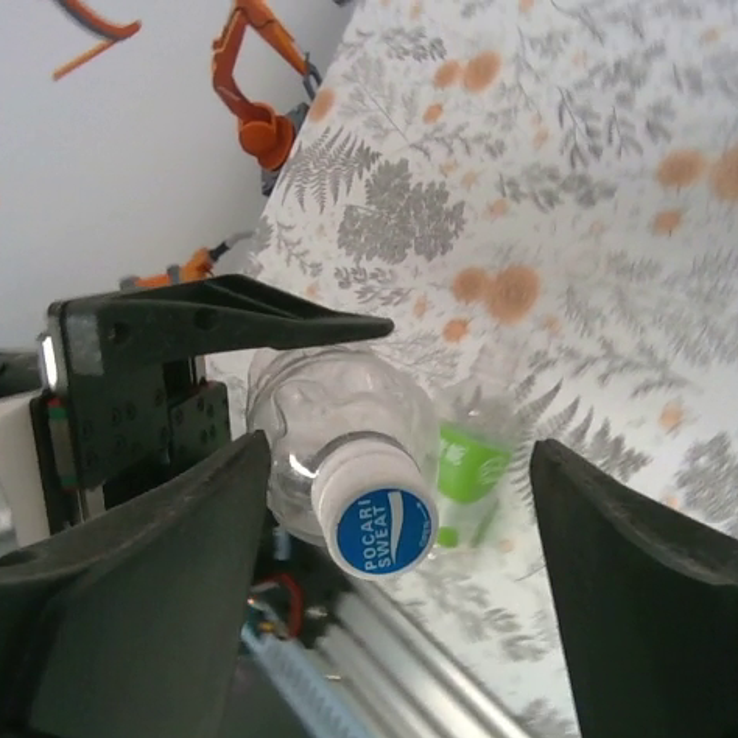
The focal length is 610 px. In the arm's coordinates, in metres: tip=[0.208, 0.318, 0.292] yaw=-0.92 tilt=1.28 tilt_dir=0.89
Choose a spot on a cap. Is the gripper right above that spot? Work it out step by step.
Cap: pixel (369, 494)
Spot straight below the gripper: (700, 523)
Error right in the image ≈ -0.009 m
Error up in the image ≈ -0.011 m (measured parallel to the ground, though from here the point appears above the landing spot)
Image right, in the arm's axes = (cos(yaw), sin(yaw)) = (cos(-0.92), sin(-0.92)) = (0.606, -0.796)
Image up, in the arm's axes = (-sin(yaw), cos(yaw)) = (0.796, 0.606)
Move = error right · image right + error up · image up = -0.009 · (0.606, -0.796) + (-0.011) · (0.796, 0.606) = (-0.014, 0.000) m
New position = tip + move = (0.208, 0.318) + (-0.014, 0.000) = (0.194, 0.318) m
Length of the move = √((-0.014)² + 0.000²) = 0.014 m
Lined up (within 0.02 m)? 0.014 < 0.02, so yes
